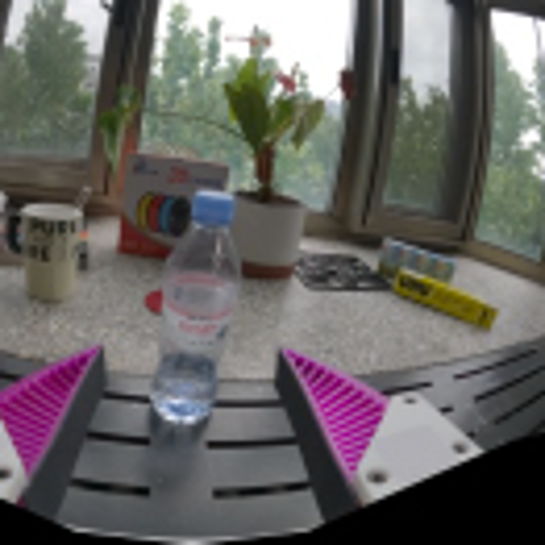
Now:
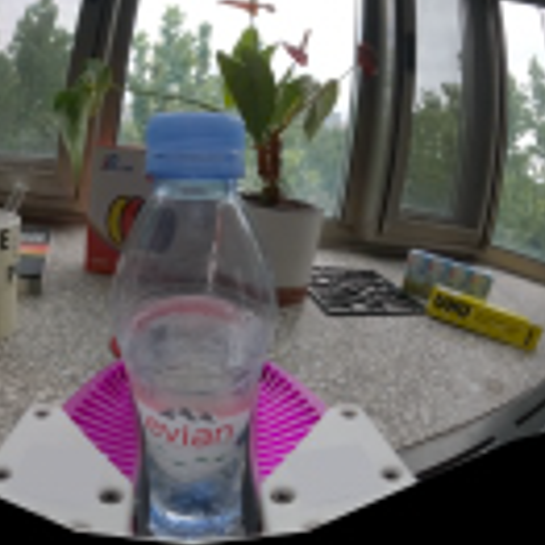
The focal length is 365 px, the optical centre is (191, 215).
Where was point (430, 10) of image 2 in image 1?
[419, 22]
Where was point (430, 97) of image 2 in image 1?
[415, 104]
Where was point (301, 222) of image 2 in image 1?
[288, 215]
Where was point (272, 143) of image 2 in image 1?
[266, 152]
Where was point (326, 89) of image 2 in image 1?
[313, 107]
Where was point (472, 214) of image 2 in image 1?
[454, 210]
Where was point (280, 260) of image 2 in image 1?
[271, 243]
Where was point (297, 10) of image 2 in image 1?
[295, 28]
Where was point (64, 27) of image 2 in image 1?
[88, 42]
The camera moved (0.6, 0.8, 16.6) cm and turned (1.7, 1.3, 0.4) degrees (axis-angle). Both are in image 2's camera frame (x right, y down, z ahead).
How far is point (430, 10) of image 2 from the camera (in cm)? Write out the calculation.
Same point in image 1: (419, 22)
Lens distortion: too large to triangulate
Depth ≈ 84.3 cm
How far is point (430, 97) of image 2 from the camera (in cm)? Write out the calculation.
Same point in image 1: (415, 104)
Lens distortion: too large to triangulate
Depth ≈ 90.4 cm
